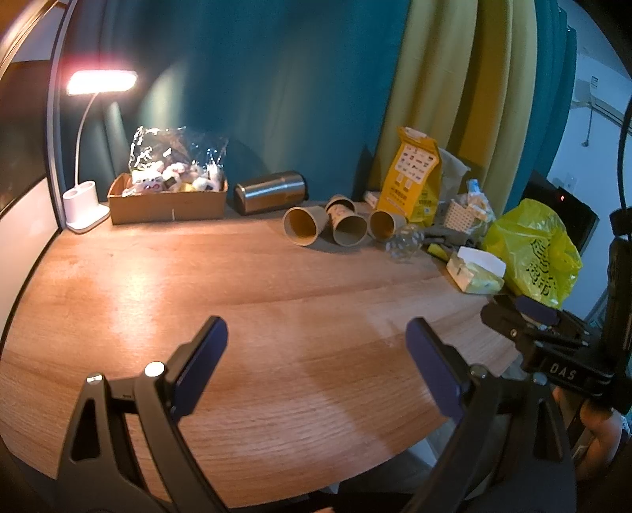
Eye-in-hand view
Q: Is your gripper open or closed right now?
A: It's open.
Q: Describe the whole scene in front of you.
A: I'm looking at a wooden table with a lit lamp and a cardboard box of small plush-looking items on the left, and a metallic cylinder and several brown paper cups toward the back. On the right are a yellow bag, a pack of tissues or wipes, a bright green plastic bag and other clutter. Blue-green and yellow curtains hang behind the table, and dark gripper jaws are in the foreground.
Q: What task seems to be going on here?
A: Possibly tidying the table, but it's unclear.
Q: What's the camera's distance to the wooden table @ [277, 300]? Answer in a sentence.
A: The range from the camera to the wooden table @ [277, 300] is 13.3 in.
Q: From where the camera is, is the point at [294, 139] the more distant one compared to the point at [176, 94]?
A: Yes.
